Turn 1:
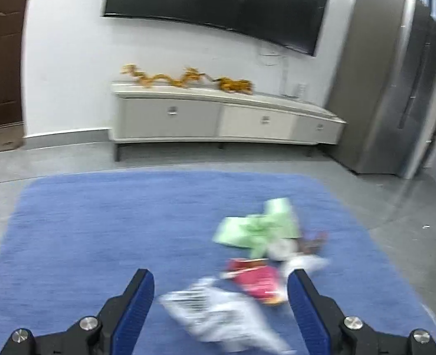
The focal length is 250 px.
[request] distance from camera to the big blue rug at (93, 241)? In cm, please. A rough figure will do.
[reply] approx. 28 centimeters
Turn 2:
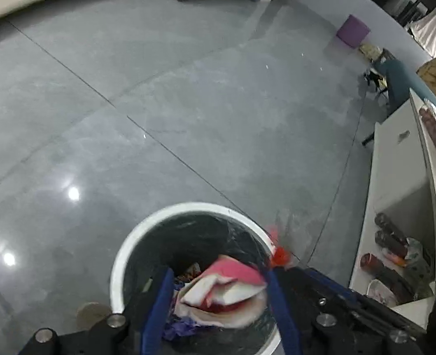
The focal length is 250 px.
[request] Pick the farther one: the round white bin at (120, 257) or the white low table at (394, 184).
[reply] the white low table
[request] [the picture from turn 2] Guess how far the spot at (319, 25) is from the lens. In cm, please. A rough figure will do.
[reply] approx. 242 centimeters
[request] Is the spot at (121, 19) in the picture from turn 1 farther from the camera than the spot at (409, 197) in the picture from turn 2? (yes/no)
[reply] yes
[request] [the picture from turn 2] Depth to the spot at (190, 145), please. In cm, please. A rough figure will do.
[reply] approx. 76 centimeters
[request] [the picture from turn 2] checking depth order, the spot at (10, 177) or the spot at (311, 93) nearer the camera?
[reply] the spot at (10, 177)
